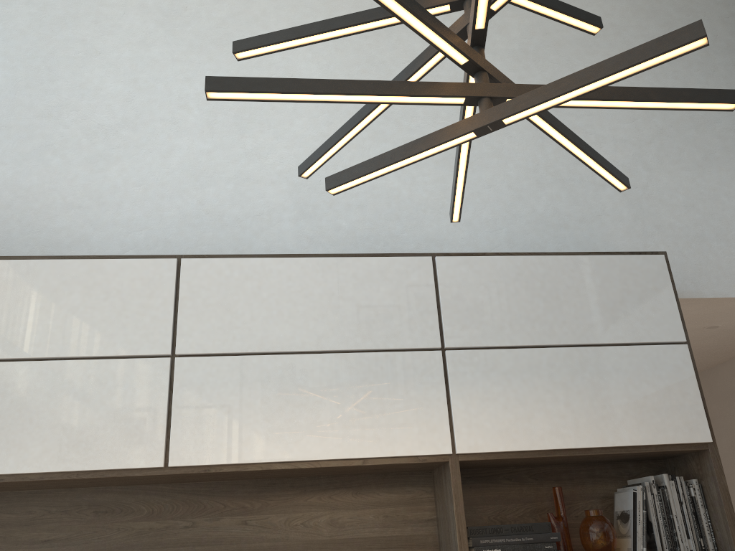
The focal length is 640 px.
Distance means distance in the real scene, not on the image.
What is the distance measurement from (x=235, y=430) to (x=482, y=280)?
1108mm

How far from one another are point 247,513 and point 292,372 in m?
0.59

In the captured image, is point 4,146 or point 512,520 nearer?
point 512,520

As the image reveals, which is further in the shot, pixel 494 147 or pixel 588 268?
pixel 494 147

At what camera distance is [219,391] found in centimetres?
227

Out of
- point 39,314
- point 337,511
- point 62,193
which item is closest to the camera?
point 39,314

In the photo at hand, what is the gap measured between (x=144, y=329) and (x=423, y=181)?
4.88ft

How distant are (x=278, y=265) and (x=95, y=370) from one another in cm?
76

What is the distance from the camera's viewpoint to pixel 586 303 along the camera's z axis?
2.56m

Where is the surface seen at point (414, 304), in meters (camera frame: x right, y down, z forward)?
(0.18, 0.11, 2.48)

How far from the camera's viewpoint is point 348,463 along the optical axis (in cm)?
224

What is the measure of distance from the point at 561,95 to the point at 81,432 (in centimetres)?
195

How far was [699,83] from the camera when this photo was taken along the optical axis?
355 centimetres

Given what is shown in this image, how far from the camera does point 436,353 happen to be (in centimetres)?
241

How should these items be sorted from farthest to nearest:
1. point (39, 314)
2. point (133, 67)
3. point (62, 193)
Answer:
point (133, 67)
point (62, 193)
point (39, 314)

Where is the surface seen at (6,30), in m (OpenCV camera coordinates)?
(-1.82, -1.23, 3.20)

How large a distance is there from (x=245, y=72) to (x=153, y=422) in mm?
1871

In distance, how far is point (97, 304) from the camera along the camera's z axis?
2.35m

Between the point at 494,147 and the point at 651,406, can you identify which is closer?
the point at 651,406

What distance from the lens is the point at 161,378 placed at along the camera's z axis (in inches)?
89.2

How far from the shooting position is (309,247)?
9.53 ft

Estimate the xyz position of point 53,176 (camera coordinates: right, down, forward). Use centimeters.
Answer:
(-144, -45, 291)

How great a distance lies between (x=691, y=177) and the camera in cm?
329
